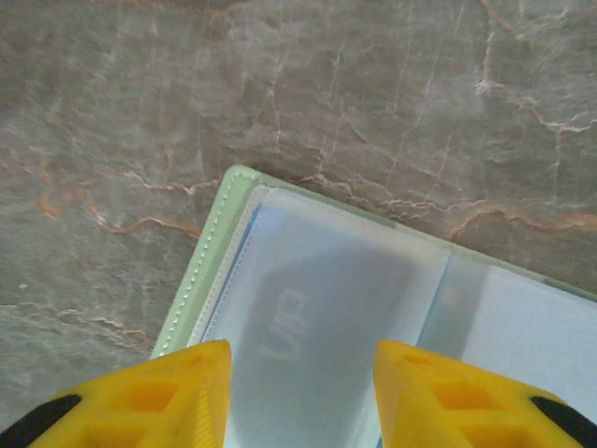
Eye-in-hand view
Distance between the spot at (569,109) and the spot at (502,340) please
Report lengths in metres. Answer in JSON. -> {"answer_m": 0.074}
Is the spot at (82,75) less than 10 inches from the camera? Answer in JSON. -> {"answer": true}
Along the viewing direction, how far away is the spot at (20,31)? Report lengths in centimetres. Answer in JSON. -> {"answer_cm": 17.5}
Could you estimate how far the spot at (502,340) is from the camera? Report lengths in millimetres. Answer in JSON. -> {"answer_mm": 102}
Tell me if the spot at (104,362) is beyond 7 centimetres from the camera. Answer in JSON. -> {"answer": true}
